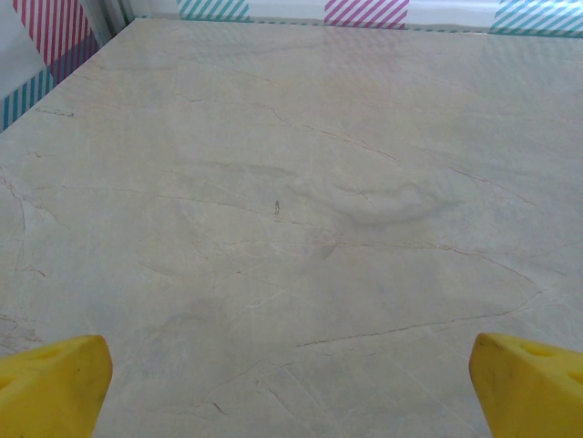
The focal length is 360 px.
1. So which is further, the point at <168, 192> or the point at <346, 382>? Use a full sentence.
Checking the point at <168, 192> against the point at <346, 382>, the farther from the camera turns out to be the point at <168, 192>.
2. Any idea how far the point at <358, 266> is from the point at <536, 116>? No need to be exact. Use a full sentence.
A straight line from the point at <358, 266> to the point at <536, 116> would be 19cm long.
3. i need the depth for the point at <567, 333>
No need to be exact. Use a full sentence.
The camera depth at the point at <567, 333> is 15cm.
4. Work out how far the point at <536, 116> is from the camera's viewpoint. No need to be exact. Use a full sentence.
The point at <536, 116> has a depth from the camera of 26cm.
